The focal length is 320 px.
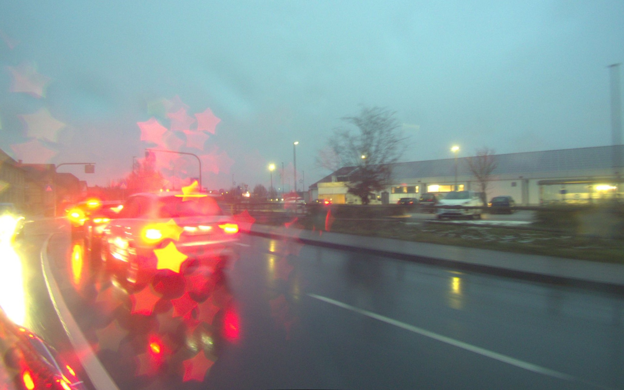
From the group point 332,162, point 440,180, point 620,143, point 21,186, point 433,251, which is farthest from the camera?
point 21,186

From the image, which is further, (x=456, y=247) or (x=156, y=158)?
(x=156, y=158)

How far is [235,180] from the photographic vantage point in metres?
62.0

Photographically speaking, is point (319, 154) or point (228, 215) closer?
point (228, 215)

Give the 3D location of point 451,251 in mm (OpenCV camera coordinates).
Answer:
(3887, 1503, 8749)

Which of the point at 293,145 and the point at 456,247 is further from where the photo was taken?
the point at 293,145

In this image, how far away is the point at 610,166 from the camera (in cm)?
3412

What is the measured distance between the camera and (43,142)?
111 feet

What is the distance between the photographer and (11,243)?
12.9m

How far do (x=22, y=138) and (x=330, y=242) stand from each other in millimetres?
37705

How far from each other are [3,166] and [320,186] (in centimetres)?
4425

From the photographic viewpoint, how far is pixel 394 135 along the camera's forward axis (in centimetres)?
1987

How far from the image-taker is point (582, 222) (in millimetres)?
12551

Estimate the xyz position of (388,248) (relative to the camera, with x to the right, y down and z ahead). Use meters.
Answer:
(2.30, 1.50, 9.17)

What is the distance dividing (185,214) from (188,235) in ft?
1.12

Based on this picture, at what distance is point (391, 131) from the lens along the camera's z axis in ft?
62.2

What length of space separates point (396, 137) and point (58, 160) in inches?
1403

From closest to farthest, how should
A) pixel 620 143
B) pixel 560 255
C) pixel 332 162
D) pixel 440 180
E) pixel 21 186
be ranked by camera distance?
pixel 560 255, pixel 620 143, pixel 332 162, pixel 440 180, pixel 21 186

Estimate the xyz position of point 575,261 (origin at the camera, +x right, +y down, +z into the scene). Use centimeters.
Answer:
(590, 144, 712)

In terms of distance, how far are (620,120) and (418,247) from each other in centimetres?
995

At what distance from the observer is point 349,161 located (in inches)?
788

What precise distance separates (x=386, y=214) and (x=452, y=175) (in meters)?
28.2

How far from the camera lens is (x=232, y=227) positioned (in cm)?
594
